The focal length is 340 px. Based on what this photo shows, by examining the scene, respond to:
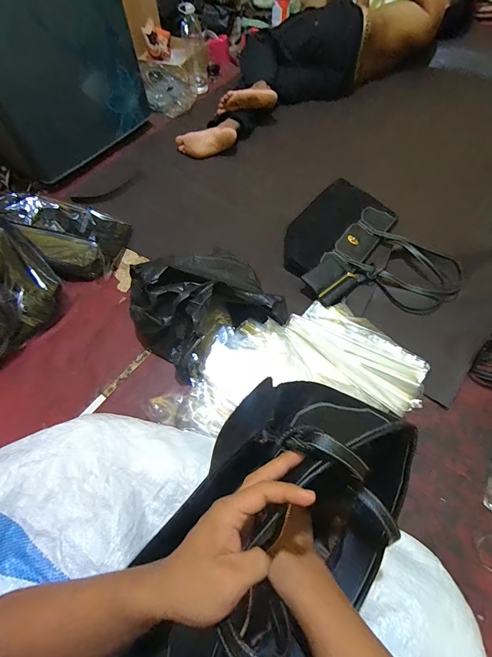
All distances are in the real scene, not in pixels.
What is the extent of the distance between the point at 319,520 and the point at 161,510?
8.79 inches

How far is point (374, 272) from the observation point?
0.944m

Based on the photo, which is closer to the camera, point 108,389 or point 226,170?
point 108,389

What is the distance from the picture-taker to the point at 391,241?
39.65 inches

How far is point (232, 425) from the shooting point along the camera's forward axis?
0.438 meters

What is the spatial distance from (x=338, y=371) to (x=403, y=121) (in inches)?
51.69

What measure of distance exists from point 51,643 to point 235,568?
176 millimetres

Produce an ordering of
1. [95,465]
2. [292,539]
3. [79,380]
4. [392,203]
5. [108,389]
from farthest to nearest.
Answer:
1. [392,203]
2. [79,380]
3. [108,389]
4. [95,465]
5. [292,539]

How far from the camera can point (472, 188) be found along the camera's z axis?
1.198 m

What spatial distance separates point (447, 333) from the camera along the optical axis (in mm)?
849

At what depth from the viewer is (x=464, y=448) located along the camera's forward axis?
71.8 centimetres

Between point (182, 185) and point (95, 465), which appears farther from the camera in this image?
point (182, 185)

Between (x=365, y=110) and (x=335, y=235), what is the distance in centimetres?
92.1

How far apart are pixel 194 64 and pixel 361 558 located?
203.3 cm

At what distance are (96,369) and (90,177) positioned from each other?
0.822 metres

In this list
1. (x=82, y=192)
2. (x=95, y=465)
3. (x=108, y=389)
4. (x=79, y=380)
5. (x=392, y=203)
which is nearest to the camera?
(x=95, y=465)

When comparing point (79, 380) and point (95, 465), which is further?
point (79, 380)

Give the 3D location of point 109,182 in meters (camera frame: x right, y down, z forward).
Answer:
(-0.539, -0.577, 1.356)

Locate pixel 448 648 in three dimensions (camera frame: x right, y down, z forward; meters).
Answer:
(0.230, 0.363, 0.389)

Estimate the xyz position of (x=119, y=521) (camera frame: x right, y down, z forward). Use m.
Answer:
(-0.166, 0.253, 0.449)

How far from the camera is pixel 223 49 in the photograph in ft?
6.096

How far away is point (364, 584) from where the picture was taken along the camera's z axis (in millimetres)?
366

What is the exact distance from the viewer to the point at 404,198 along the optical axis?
3.849 feet
